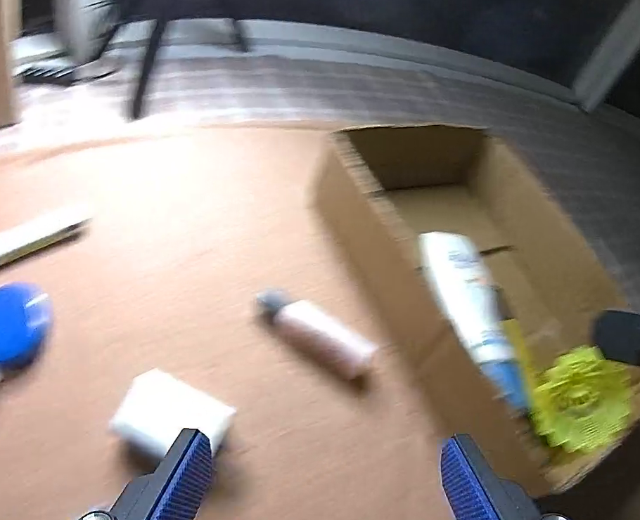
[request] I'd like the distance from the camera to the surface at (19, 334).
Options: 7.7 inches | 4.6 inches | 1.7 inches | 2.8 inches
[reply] 7.7 inches
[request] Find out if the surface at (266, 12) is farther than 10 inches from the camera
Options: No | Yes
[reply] Yes
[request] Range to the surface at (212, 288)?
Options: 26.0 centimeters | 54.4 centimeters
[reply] 26.0 centimeters
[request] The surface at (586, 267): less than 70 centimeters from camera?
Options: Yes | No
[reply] Yes
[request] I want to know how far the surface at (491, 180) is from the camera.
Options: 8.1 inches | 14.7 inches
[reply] 14.7 inches
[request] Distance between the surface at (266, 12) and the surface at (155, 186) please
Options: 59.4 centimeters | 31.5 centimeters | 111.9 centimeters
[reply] 31.5 centimeters
